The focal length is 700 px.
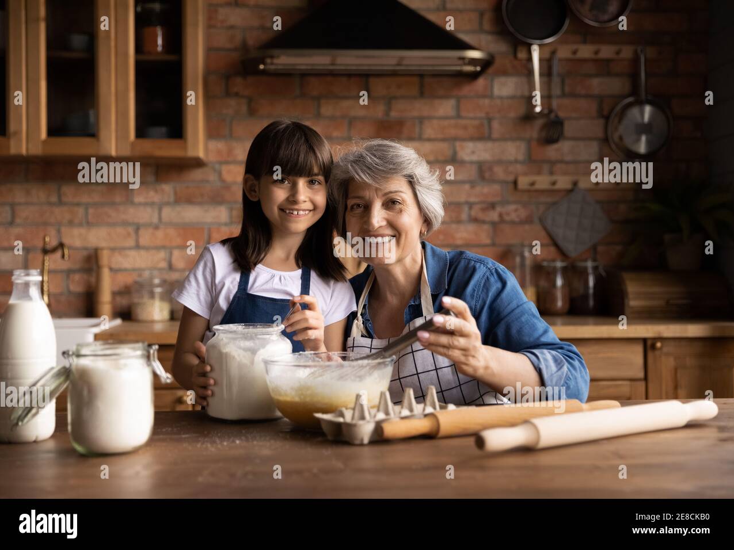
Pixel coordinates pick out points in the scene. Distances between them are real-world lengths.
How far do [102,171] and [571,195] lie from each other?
205 cm

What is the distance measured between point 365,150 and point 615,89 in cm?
205

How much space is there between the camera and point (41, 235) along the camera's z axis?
301 centimetres

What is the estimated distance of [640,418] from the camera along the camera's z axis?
1.02 meters

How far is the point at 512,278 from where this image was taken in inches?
59.6

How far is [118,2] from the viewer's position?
2.72 metres

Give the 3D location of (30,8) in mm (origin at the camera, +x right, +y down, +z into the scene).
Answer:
(-1308, -1036, 2698)

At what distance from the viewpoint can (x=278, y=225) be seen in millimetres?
1623

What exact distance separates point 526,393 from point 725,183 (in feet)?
7.12

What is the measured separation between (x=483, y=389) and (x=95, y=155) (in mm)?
1995

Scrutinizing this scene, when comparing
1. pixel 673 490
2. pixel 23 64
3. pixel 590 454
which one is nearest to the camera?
pixel 673 490

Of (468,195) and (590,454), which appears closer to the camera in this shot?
(590,454)

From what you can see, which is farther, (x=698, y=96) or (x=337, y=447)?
(x=698, y=96)

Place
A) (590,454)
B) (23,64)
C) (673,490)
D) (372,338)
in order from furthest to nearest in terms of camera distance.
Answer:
(23,64), (372,338), (590,454), (673,490)

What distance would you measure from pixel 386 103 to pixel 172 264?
1176mm

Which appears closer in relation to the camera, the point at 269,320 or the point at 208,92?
the point at 269,320

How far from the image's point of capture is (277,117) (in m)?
3.02

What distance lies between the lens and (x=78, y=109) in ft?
9.04

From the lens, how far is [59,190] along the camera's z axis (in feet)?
9.85

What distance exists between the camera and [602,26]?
3061 millimetres

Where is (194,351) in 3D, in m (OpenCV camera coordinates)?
(-0.37, 0.16, 1.49)

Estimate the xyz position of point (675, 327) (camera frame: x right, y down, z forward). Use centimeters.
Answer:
(112, 19, 254)

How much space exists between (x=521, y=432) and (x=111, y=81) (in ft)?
7.87
